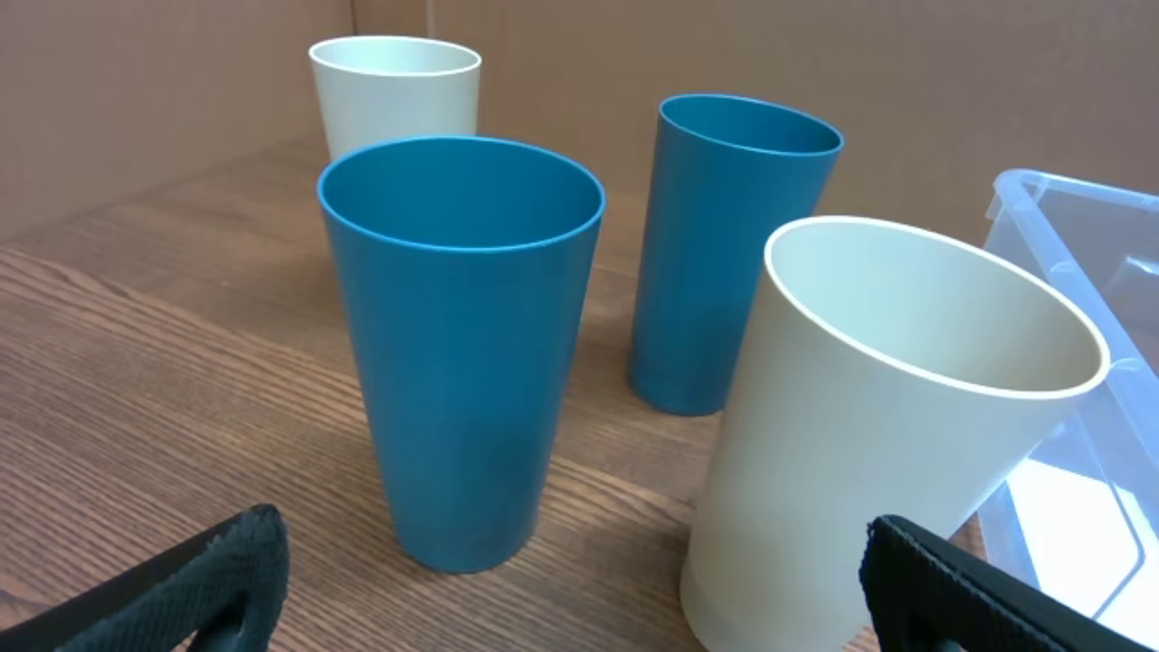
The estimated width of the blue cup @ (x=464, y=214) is 2.9 inches.
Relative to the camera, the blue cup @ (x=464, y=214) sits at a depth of 9.3 inches.
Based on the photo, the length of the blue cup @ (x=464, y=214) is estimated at 6.6 inches.
